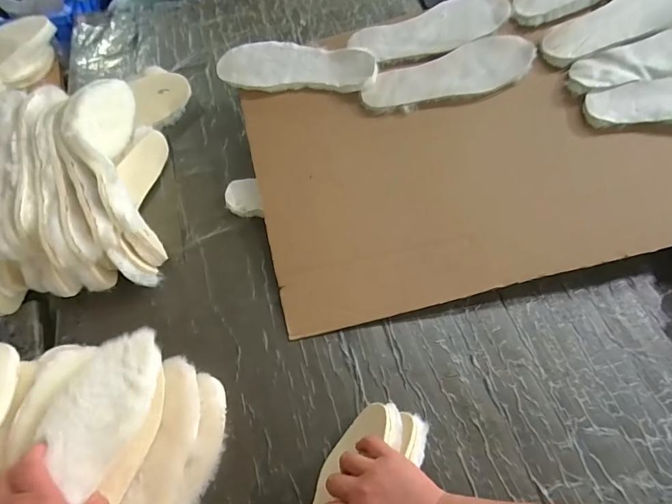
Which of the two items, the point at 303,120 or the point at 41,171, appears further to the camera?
the point at 303,120

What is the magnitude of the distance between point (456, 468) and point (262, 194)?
0.465 m

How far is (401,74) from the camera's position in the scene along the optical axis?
62.9 centimetres

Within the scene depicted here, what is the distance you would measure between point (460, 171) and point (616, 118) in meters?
0.234

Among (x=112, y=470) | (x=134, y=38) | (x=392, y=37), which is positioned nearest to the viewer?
(x=112, y=470)

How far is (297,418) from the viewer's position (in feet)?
1.660

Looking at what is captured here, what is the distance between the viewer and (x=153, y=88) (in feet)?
2.455

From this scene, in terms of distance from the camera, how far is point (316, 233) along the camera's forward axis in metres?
0.608

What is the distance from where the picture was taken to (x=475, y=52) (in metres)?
0.631

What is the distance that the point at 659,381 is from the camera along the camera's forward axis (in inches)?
20.74

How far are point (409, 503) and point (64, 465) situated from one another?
32.3 centimetres

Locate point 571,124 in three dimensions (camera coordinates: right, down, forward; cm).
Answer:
(35.7, -19.3, 59.3)

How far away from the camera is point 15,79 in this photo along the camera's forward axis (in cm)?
74.8

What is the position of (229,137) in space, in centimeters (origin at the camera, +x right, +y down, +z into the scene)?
(-20.1, -21.6, 73.9)

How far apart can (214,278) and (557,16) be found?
68.5 cm

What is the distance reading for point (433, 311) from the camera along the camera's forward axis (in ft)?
1.891

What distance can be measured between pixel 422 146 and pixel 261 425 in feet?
1.505

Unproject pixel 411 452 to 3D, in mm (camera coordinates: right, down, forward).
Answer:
(81, 215, 419)

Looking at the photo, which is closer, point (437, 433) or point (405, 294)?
point (437, 433)

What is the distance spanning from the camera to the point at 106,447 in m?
0.382

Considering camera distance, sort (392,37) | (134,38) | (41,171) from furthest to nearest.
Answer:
(134,38)
(392,37)
(41,171)

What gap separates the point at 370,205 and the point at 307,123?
6.72 inches

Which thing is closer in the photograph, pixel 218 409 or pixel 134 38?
pixel 218 409
